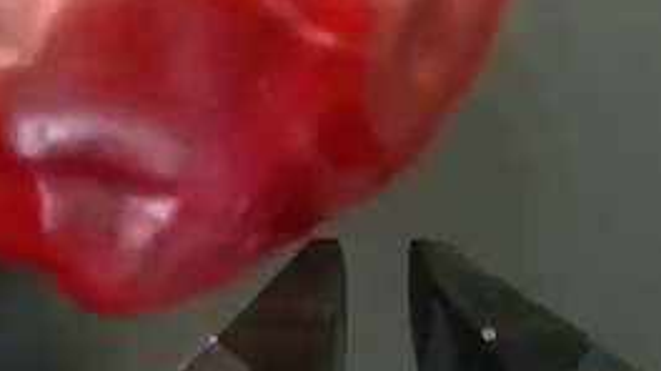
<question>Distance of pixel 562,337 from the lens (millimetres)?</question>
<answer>About 78 mm.</answer>
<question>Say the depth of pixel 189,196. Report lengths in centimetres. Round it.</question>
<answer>About 8 cm.</answer>
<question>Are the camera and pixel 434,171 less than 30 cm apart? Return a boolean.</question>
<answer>True</answer>
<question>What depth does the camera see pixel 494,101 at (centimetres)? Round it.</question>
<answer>About 16 cm.</answer>
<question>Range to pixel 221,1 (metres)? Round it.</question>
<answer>About 0.08 m.</answer>
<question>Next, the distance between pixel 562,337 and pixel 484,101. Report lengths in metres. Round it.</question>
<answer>About 0.08 m.</answer>
